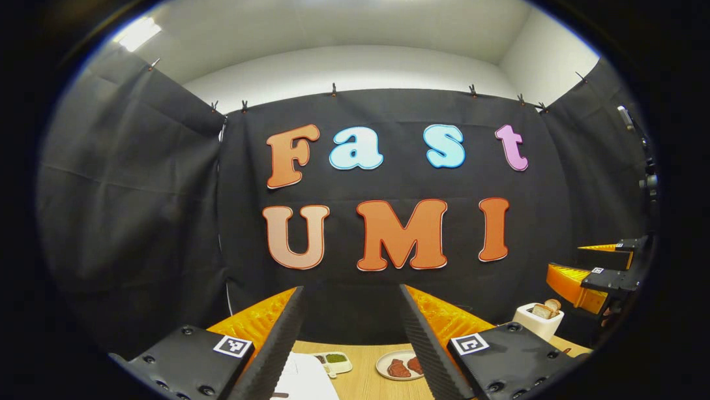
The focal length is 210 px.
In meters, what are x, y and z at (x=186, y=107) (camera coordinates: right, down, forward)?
(-0.899, -0.578, 0.730)

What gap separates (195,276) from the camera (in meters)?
0.69

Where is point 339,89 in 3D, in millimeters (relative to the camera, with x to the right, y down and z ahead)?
(-91, -783, 1123)

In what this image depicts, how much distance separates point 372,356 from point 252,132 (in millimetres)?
1389

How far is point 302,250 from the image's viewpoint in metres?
0.85

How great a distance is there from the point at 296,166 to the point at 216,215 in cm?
54.3

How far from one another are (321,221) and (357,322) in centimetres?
52.4

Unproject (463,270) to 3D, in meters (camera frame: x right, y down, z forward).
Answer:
(0.419, 0.304, 0.682)

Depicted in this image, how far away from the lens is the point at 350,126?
0.93 meters

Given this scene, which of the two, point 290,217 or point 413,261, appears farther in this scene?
point 290,217

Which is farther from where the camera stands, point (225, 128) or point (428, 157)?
point (225, 128)

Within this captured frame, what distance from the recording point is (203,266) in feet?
2.51

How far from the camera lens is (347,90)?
3.476ft

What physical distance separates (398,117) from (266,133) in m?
0.70

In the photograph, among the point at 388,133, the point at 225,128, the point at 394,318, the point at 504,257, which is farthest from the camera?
the point at 225,128

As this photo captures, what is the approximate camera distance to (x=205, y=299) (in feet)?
2.35

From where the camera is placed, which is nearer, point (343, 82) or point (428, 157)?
point (428, 157)

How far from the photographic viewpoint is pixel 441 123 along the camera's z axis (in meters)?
0.82

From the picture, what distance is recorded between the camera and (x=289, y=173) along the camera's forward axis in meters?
0.94

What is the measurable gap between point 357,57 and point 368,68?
0.584 ft

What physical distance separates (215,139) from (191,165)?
1.056 feet

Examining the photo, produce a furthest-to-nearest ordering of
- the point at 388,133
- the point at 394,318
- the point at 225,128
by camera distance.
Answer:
the point at 225,128 → the point at 388,133 → the point at 394,318

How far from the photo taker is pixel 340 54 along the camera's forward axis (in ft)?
3.96
